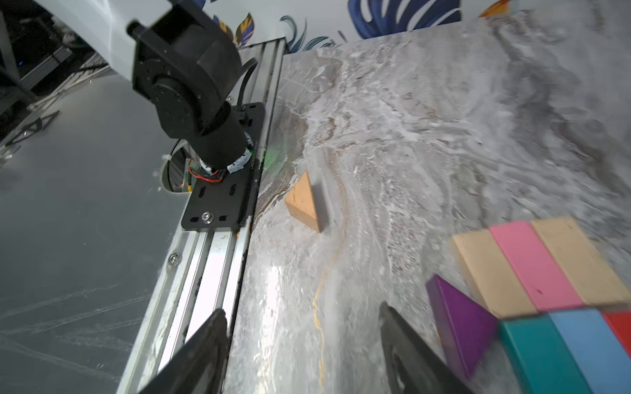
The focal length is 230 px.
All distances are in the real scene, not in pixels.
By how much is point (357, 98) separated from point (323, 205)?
172 millimetres

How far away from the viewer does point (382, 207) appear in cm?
23.4

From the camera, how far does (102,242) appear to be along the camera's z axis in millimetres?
257

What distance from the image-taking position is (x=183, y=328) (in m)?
0.198

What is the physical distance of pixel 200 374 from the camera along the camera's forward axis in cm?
7.3

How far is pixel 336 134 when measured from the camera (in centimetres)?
29.8

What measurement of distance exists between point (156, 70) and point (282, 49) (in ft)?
1.084

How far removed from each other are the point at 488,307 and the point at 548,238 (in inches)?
2.91

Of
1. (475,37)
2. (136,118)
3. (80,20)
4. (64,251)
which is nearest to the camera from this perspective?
(80,20)

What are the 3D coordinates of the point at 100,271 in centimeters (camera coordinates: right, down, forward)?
(-23.6, 7.6, 23.8)

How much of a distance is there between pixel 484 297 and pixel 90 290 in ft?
1.195

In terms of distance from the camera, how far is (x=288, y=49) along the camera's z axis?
1.560ft

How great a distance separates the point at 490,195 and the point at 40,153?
2.213 ft

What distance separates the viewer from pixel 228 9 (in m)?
0.415

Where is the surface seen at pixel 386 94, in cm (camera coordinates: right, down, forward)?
(10.0, -13.6, 32.3)

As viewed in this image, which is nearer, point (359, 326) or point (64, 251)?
point (359, 326)

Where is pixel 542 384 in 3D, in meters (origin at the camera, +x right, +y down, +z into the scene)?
(0.135, 0.104, 0.145)

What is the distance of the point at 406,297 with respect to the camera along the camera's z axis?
0.621ft

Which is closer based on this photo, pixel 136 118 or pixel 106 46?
pixel 106 46

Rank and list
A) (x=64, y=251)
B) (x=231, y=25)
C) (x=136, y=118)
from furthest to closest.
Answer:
(x=231, y=25)
(x=136, y=118)
(x=64, y=251)

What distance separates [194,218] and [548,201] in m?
0.347

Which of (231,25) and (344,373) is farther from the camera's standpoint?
(231,25)

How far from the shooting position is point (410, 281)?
19.5 cm
